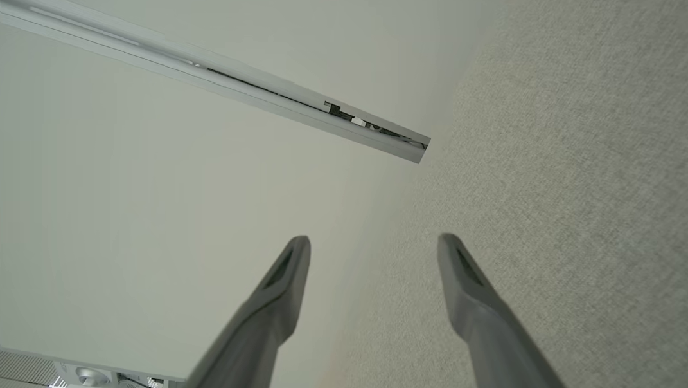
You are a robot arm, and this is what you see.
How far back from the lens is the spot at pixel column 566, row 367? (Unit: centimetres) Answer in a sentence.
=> In this image, the depth of the spot at pixel column 566, row 367 is roughly 14.0 centimetres.
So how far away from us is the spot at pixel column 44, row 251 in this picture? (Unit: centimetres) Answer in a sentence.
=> The distance between the lens and the spot at pixel column 44, row 251 is 78.9 centimetres.
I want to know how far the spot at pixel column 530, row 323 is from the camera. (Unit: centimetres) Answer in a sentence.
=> The spot at pixel column 530, row 323 has a depth from the camera of 16.5 centimetres.
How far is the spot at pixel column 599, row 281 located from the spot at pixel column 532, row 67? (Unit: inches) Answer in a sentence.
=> The actual distance between the spot at pixel column 599, row 281 and the spot at pixel column 532, row 67 is close to 6.6 inches.
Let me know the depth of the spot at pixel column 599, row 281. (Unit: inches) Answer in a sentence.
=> From the viewpoint of this photo, the spot at pixel column 599, row 281 is 5.3 inches away.
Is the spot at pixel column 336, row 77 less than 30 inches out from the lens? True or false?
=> True.
